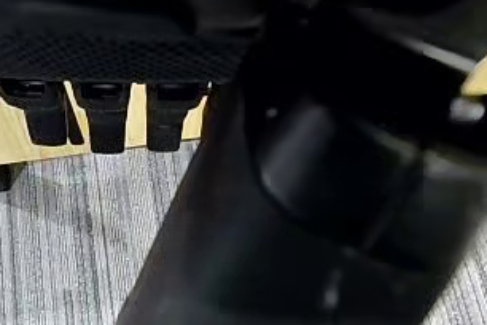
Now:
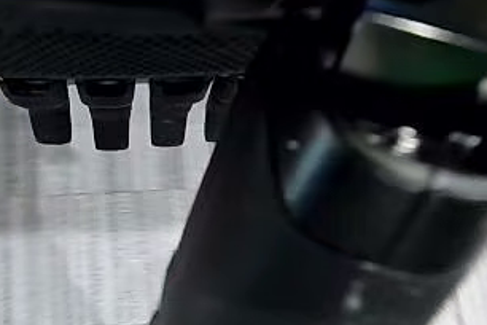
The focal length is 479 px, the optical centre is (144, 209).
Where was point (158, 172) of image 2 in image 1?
hidden
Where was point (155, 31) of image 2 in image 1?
on the gripper
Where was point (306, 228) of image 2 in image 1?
on the gripper
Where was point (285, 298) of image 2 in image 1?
on the gripper
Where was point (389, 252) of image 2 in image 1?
on the gripper
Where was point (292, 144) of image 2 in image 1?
on the gripper
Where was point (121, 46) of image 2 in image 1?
on the gripper
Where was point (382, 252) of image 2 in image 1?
on the gripper
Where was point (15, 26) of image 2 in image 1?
on the gripper
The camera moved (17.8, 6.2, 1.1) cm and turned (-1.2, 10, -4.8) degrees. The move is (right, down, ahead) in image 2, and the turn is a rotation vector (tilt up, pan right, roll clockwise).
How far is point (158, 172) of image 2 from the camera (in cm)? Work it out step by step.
Match in image 1: hidden, so can't triangulate
Estimated depth ≈ 67.3 cm
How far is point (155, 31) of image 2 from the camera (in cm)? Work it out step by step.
Match in image 1: it moves with the camera, so can't triangulate
Estimated depth ≈ 6.4 cm
